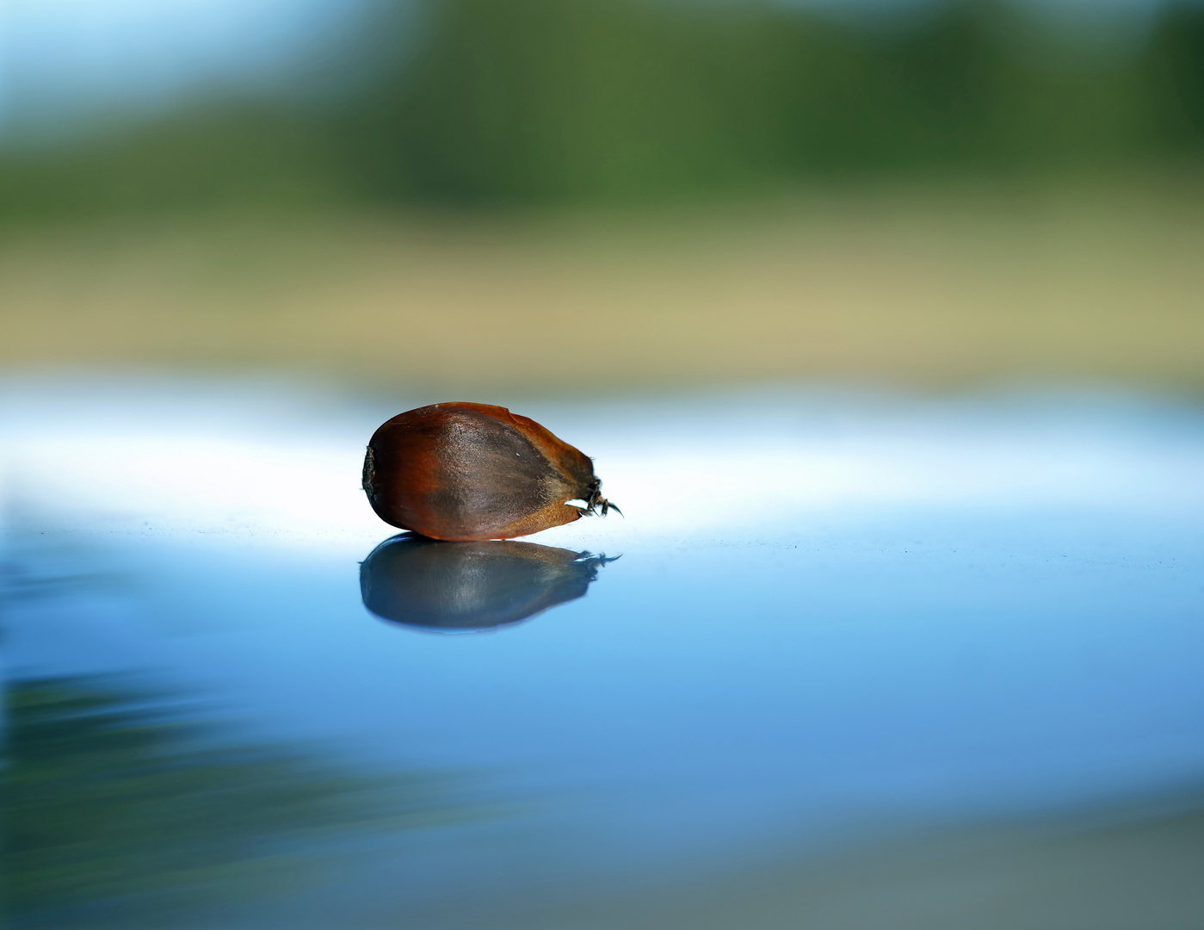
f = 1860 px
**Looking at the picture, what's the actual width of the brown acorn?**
about 0.010m

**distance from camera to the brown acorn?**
about 0.133m

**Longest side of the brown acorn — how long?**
about 0.017m

